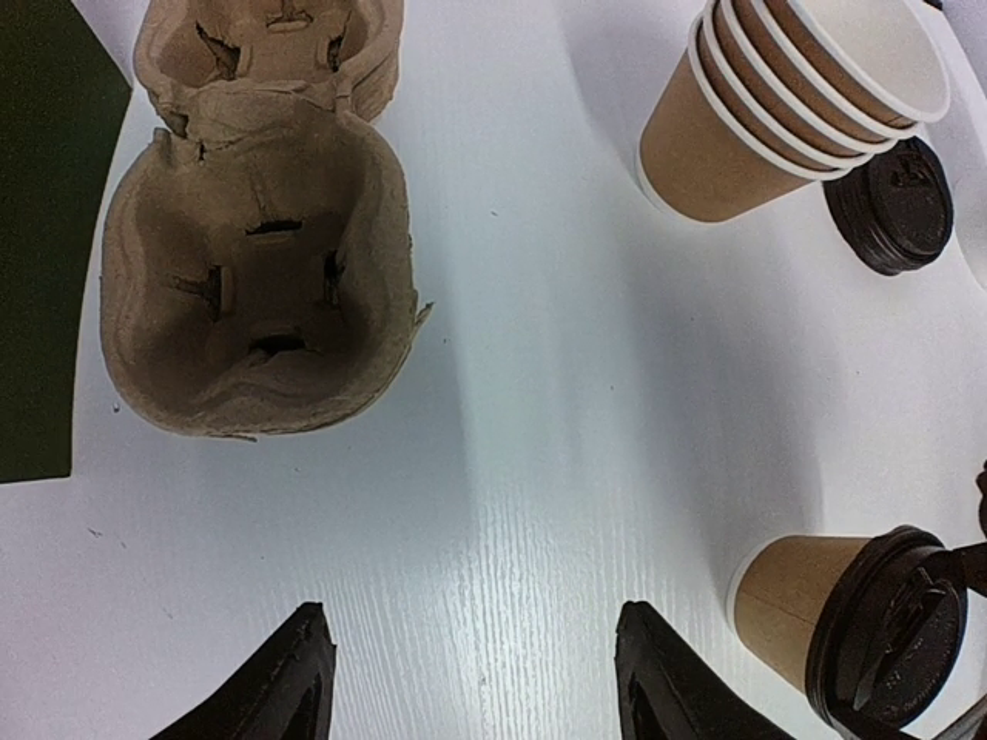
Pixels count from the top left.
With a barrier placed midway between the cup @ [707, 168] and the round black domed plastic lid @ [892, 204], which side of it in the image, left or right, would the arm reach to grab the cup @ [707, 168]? Left.
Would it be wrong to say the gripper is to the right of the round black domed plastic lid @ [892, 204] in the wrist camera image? Yes.
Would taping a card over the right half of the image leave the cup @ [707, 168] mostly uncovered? No.
